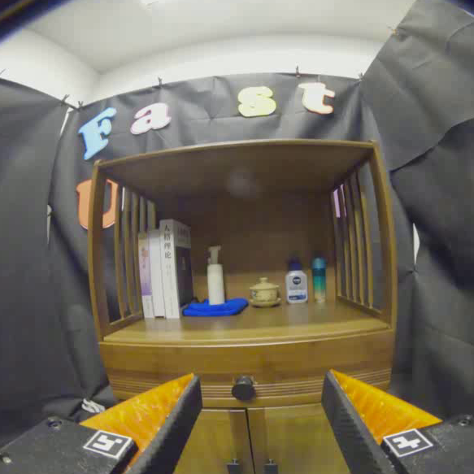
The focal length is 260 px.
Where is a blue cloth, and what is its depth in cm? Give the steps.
Position in the image: (200, 309)
Edges: (184, 309), (246, 306)
Apparent span = √((246 - 184)² + (309 - 306)²) = 62 px
Real span ≈ 15.8 cm
Depth = focal length · real span / apparent span = 260 · 15.8 / 62 = 66.3 cm
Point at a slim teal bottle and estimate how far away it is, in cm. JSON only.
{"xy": [319, 260], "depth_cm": 71.5}
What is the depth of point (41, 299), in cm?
88.8
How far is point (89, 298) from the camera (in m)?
1.04
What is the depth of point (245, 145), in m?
0.41
